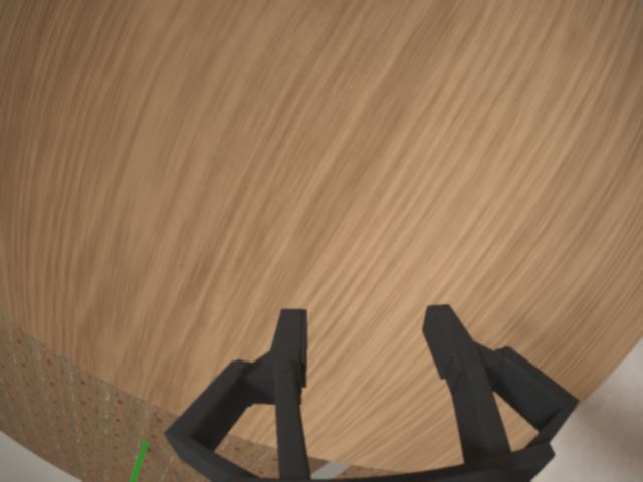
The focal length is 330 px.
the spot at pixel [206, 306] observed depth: 26 centimeters.
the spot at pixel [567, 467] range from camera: 33 centimeters.
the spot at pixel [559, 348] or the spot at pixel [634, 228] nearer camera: The spot at pixel [634, 228].
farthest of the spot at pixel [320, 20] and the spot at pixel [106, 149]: The spot at pixel [106, 149].
